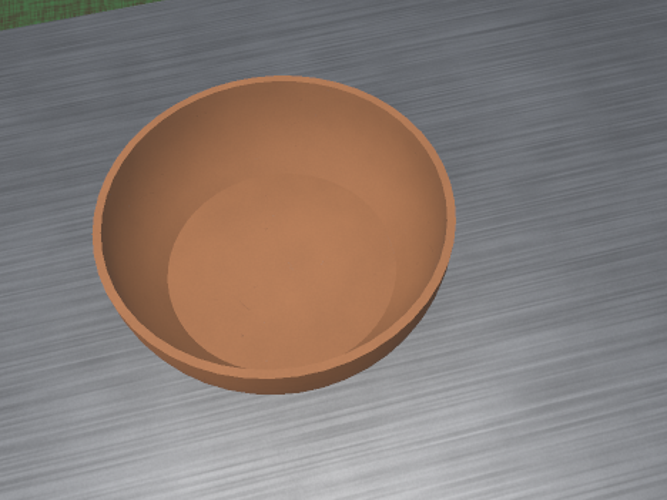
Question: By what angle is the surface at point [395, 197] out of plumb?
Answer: 34°

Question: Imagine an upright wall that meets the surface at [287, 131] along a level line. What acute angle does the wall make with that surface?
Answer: 26°

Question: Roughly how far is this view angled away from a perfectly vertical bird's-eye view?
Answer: 31°

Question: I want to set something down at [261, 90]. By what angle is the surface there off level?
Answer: 87°

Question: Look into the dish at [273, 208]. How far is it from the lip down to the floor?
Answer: 0.04 m

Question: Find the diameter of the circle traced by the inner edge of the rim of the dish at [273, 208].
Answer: 0.11 m

